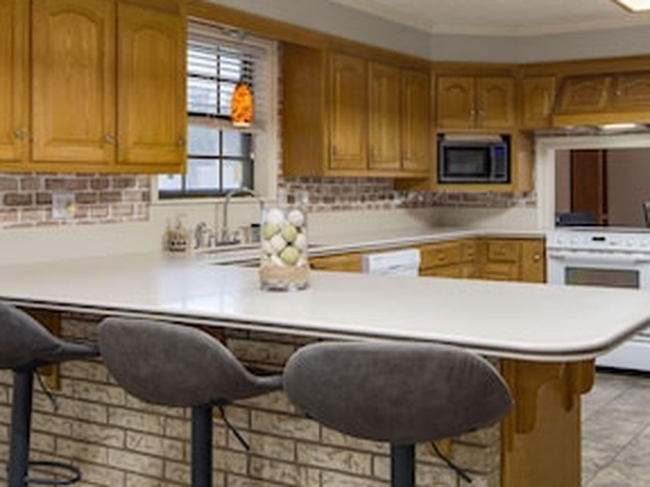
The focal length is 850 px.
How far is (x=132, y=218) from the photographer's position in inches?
166

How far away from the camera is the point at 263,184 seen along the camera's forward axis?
5.16 m

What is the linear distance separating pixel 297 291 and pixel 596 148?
4.25 m

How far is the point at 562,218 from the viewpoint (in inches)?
250

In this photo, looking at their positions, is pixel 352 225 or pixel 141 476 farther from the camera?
pixel 352 225

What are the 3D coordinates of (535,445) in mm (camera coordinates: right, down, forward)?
(580, 550, 2343)

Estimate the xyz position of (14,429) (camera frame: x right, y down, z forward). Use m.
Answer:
(-0.90, 0.53, 2.62)

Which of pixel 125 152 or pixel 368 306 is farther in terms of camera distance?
pixel 125 152

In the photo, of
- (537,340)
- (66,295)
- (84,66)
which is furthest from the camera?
(84,66)

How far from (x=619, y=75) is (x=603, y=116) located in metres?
0.32

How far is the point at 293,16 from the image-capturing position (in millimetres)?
4800

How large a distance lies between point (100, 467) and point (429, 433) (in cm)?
158

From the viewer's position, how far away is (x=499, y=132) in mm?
6185

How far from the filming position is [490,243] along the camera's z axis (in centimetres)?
608

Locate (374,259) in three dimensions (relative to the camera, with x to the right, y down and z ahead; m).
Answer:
(0.29, 0.09, 4.93)

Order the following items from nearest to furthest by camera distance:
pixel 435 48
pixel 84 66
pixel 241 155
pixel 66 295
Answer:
pixel 66 295, pixel 84 66, pixel 241 155, pixel 435 48

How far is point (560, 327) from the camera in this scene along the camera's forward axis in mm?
1887

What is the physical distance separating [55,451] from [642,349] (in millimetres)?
3763

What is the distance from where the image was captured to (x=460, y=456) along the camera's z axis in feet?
7.06

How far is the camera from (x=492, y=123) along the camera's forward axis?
6153mm

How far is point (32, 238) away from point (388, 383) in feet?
8.04

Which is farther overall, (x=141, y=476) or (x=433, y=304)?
(x=141, y=476)

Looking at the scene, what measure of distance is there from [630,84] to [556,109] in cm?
56
